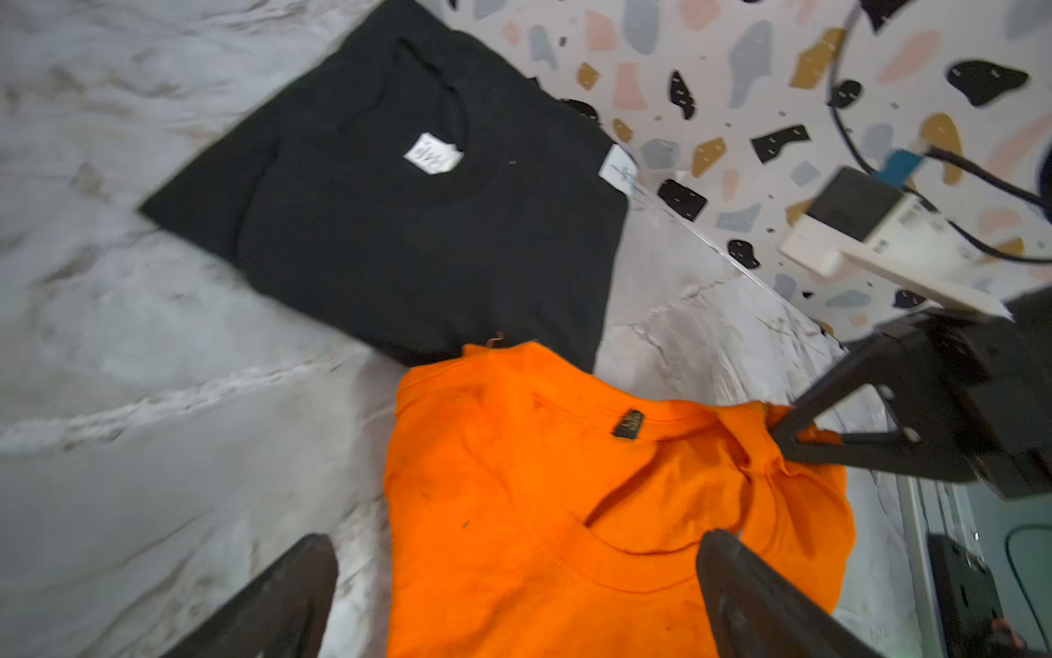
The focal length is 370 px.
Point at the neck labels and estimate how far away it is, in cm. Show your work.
Pixel: (432, 153)
Edge pixels: (416, 142), (454, 168)
Span in pixels = √((454 - 416)² + (168 - 142)²) = 46 px
Physical span ≈ 2.9 cm
Distance from the camera = focal length × physical span / span in pixels = 370 × 2.9 / 46 = 23.3 cm
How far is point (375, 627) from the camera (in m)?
0.15
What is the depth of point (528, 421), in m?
0.17
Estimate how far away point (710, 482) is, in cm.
20.2
